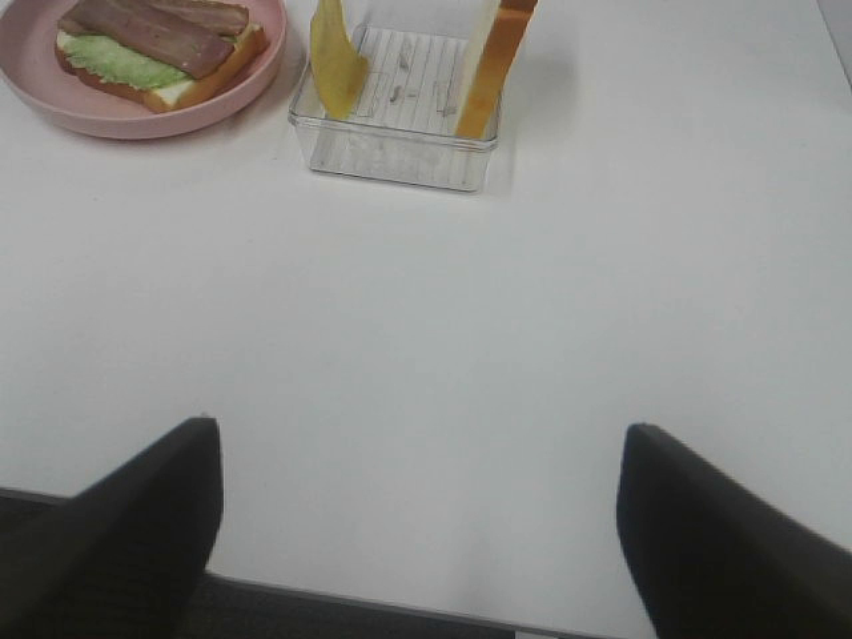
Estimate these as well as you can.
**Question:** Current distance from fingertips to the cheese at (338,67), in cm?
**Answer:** Around 40.7 centimetres to the cheese at (338,67).

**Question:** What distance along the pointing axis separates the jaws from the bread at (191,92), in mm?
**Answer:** 378 millimetres or so.

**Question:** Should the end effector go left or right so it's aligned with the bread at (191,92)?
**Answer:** Left, as far as I can tell.

